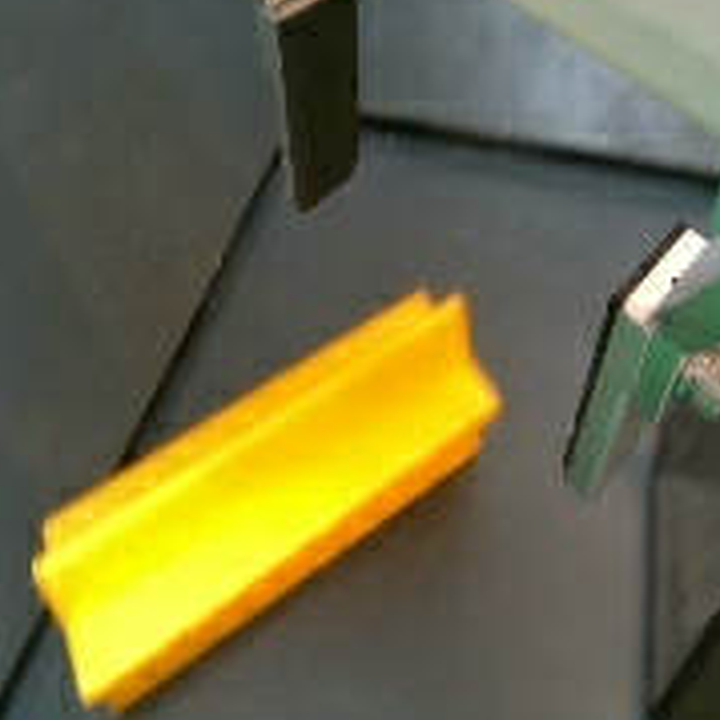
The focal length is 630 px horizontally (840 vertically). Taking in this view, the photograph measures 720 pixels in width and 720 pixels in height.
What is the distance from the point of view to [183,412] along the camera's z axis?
0.27 m

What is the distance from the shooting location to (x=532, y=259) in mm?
308

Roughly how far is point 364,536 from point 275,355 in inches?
3.23

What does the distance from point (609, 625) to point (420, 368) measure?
95mm

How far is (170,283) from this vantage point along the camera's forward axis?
29.0cm

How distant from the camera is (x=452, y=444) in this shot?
0.22 metres

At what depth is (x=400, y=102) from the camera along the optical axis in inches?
14.13

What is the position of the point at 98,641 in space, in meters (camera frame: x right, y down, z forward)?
(-0.078, 0.063, 0.188)

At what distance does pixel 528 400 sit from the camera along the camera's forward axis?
264 millimetres

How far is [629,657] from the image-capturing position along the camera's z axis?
0.672 feet

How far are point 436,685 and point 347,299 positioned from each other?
14.5 centimetres

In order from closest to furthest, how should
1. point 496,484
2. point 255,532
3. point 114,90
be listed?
point 255,532
point 496,484
point 114,90

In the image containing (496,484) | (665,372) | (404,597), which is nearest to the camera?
(665,372)

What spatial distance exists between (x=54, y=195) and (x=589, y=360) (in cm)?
22.8

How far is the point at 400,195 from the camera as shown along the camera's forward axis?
1.113 ft

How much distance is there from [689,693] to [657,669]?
0.108 ft

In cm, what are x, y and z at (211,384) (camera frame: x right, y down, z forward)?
(-6.5, 0.8, 28.1)

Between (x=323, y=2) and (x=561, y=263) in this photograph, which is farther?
(x=561, y=263)

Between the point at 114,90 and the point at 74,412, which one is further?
the point at 114,90

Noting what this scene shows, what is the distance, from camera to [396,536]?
0.24m

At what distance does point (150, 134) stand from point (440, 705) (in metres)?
0.23

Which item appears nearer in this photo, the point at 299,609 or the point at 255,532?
the point at 255,532

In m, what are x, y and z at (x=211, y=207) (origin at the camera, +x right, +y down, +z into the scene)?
(-0.071, -0.055, 0.314)
